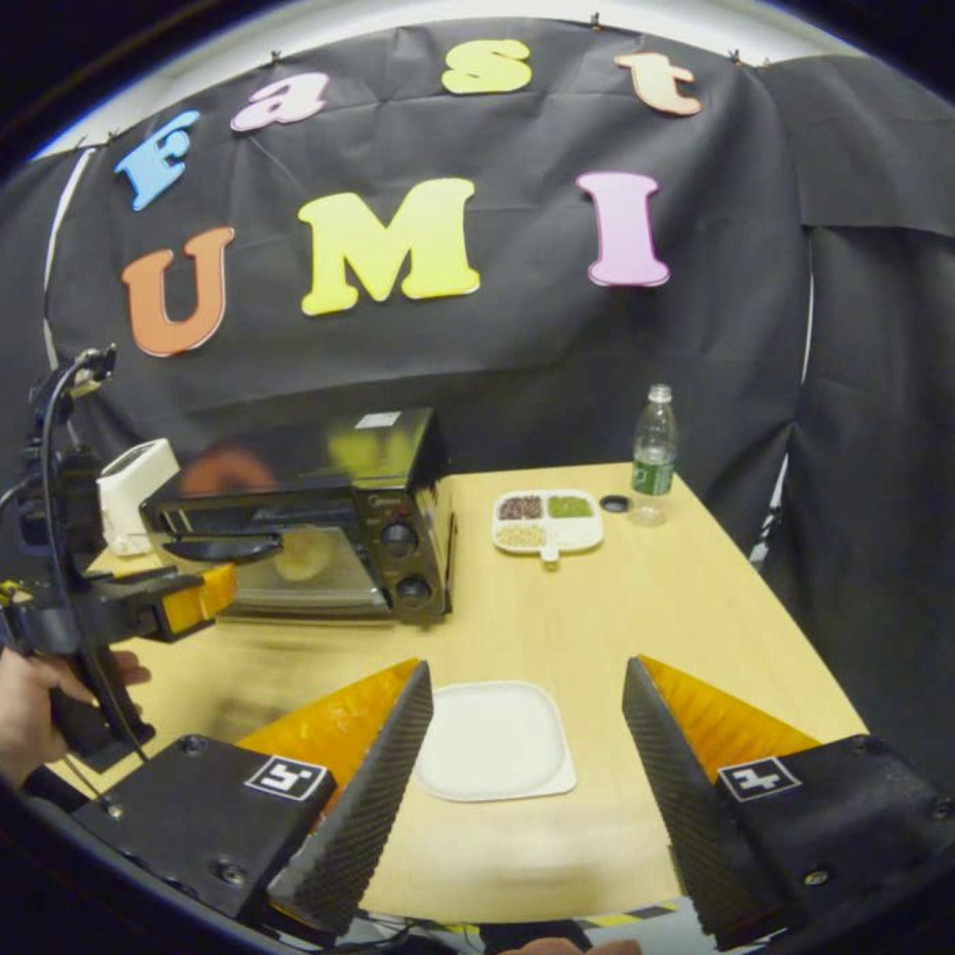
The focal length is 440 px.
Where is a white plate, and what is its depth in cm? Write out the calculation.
Pixel: (573, 531)
Opposite edges: (492, 525), (602, 525)
Size in pixels = 602 - 492 = 110 px
Actual size ~ 15.4 cm
Depth = focal length * actual size / size in pixels = 440 * 15.4 / 110 = 61.6 cm
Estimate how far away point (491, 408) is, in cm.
82.3
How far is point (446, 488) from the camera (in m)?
0.569
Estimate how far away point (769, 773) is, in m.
0.063
